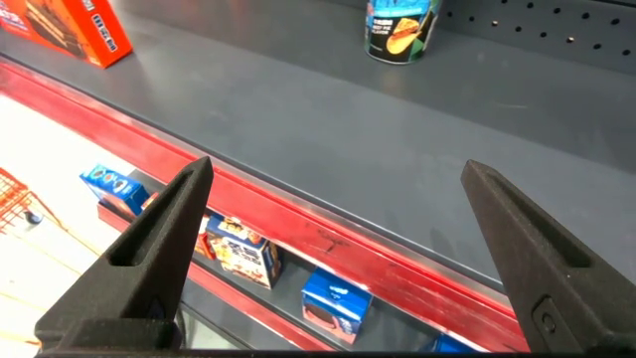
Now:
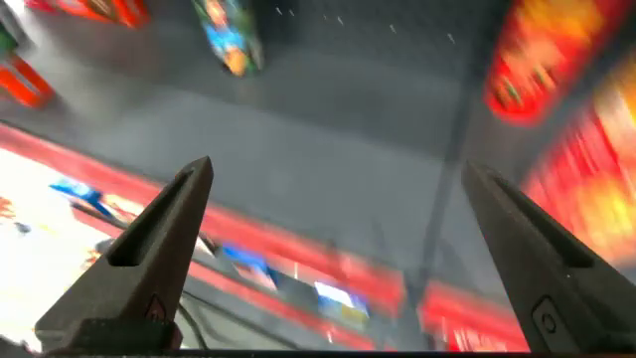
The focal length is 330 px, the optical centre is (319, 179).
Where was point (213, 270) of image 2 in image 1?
[263, 308]
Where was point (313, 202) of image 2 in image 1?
hidden
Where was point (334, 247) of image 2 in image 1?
hidden
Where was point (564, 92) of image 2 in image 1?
out of view
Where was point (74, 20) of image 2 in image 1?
out of view
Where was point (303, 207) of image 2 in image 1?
hidden
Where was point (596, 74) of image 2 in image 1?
out of view
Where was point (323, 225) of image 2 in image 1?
hidden
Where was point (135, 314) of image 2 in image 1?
on the gripper
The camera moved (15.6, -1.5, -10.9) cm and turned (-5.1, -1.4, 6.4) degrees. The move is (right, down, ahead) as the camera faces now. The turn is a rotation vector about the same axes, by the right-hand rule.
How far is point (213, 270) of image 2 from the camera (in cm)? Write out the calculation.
Match in image 1: (263, 308)
Lens distortion: small
Without the rotation = (263, 308) rotated by (5.1, 1.4, -6.4) degrees = (285, 280)
Parallax in x = 285 - 213 = 72 px
Pixels from centre = 285 - 319 = -34 px
Depth = (focal length * move right - pixels from centre * move ahead) / parallax = (330 * 15.6 - (-34) * (-10.9)) / 72 = (5148 - 370.6) / 72 = 4777.4 / 72 = 66.4 cm
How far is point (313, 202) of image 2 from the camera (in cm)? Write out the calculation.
Match in image 1: hidden, so can't triangulate
Depth ≈ 33.1 cm
